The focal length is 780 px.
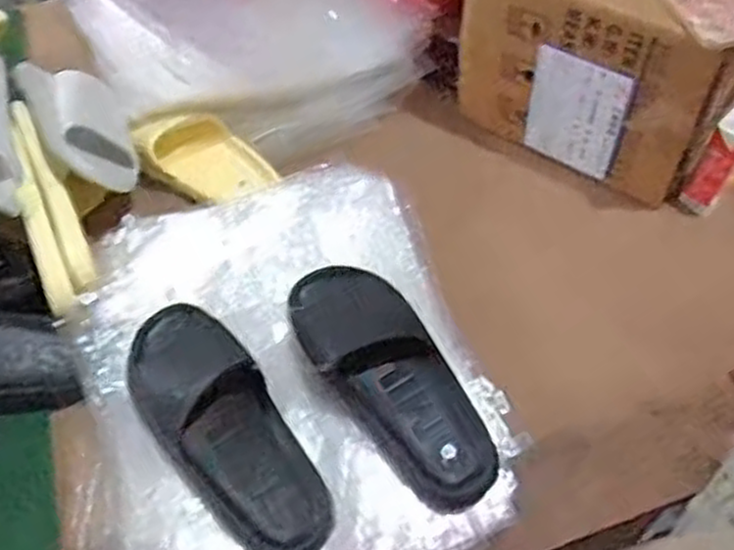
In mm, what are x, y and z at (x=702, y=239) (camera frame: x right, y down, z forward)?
(381, -40, 870)

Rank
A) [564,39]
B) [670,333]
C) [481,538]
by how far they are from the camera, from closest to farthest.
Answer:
1. [481,538]
2. [564,39]
3. [670,333]

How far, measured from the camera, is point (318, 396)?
74.9cm

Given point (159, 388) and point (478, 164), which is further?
point (478, 164)

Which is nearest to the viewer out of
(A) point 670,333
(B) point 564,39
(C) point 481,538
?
(C) point 481,538

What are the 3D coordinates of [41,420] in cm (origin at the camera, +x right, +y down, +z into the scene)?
(-31.2, 14.0, 76.2)

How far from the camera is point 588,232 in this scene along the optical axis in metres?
0.918

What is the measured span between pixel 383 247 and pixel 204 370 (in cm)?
22.5

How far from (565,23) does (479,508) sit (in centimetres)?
47.6

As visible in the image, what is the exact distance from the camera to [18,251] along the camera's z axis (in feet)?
2.595

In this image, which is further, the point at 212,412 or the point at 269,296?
the point at 269,296

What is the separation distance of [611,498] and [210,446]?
0.366m

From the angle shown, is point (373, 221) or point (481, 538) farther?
point (373, 221)

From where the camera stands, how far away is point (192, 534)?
0.674 metres

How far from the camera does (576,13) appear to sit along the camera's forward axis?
0.753m

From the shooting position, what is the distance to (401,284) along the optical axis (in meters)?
0.795

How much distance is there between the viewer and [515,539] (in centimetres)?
67.7

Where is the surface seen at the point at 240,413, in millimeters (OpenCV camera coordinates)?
(-113, 125, 703)

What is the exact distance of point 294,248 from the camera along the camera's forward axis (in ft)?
2.682

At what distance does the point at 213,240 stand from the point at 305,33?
332 mm

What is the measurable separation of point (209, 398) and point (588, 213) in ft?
1.608

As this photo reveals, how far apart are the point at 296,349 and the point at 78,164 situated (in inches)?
11.72

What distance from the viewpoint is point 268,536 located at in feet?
2.206
